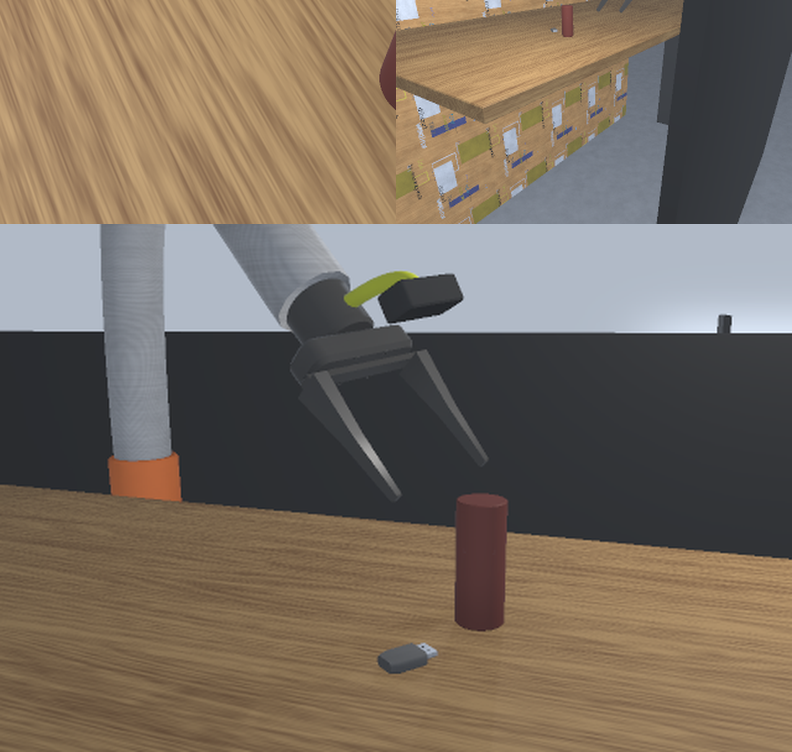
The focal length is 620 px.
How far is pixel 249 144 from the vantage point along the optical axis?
0.221 metres

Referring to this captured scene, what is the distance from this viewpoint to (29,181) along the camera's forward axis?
0.724 feet

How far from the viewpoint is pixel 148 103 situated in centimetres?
23.1

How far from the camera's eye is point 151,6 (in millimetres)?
251

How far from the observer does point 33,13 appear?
254mm

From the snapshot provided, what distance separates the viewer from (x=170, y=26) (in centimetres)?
24.6

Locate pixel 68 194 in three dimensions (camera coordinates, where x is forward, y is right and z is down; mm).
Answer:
(217, -46, 29)

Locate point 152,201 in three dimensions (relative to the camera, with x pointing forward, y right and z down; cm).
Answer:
(21.4, -1.6, 3.1)

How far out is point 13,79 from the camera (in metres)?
0.240

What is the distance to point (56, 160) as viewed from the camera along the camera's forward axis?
0.224m

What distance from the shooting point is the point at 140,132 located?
22.6cm
